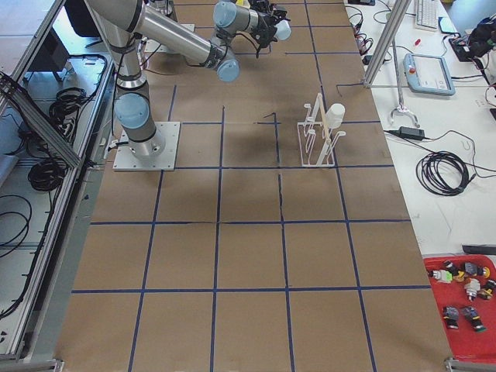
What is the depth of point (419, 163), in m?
1.26
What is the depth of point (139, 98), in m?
1.04
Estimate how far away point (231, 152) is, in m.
1.22
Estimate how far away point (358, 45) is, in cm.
160.8
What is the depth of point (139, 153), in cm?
118.2
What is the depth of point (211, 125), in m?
1.30
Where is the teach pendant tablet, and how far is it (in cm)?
(430, 74), 152.4 cm
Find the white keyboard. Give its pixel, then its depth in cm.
(426, 15), 176.6 cm
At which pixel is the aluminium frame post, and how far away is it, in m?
(397, 15), 1.099 m
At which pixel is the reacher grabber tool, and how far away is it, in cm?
(401, 109), 141.2 cm
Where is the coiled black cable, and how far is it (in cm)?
(442, 172), 123.8 cm
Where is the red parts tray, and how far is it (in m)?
(464, 285), 1.001 m
